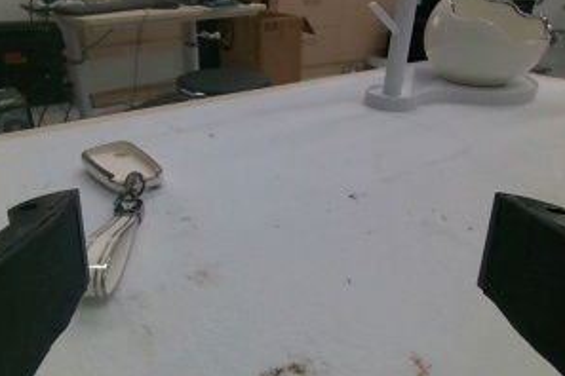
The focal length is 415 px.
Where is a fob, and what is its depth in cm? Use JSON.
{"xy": [120, 166], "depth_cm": 30.5}
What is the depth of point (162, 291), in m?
0.203
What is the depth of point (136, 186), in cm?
27.8
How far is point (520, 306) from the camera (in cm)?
8.3
